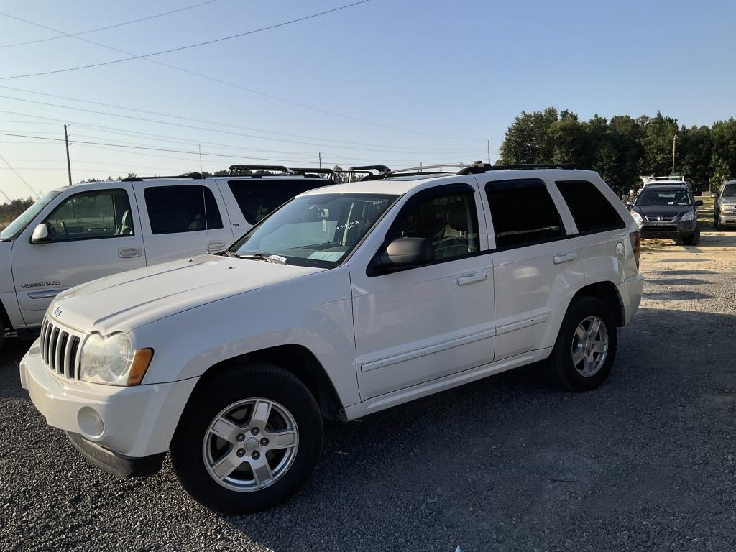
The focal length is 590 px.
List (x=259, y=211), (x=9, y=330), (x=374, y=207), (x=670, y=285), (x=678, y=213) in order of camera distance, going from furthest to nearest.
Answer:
(x=678, y=213) > (x=670, y=285) > (x=259, y=211) > (x=9, y=330) > (x=374, y=207)

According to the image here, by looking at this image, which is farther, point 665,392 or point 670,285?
point 670,285

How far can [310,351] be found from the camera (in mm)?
3377

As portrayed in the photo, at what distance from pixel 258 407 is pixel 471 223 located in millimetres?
2067

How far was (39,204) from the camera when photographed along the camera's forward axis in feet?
21.9

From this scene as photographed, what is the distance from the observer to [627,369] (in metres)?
5.67

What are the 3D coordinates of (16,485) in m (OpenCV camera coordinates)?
(-2.19, 1.30, 3.65)

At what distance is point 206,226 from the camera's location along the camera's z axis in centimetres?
733

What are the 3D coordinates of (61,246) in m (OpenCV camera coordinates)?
(-3.39, -0.33, 6.50)

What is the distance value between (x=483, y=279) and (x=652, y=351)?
3.08 meters

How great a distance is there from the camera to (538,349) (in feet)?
15.3

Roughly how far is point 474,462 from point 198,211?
16.1ft

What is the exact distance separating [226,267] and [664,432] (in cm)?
332

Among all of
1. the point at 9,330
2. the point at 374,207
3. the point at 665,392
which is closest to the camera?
the point at 374,207

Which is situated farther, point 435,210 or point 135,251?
point 135,251

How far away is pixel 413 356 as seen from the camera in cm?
381

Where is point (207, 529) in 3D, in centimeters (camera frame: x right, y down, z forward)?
(-86, 136, 314)

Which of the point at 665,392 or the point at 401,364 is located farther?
the point at 665,392

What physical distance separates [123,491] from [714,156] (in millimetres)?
88328

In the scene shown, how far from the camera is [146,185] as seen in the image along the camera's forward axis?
7.07 m

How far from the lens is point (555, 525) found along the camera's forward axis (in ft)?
10.2

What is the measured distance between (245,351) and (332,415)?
809 mm

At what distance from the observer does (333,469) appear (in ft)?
12.5
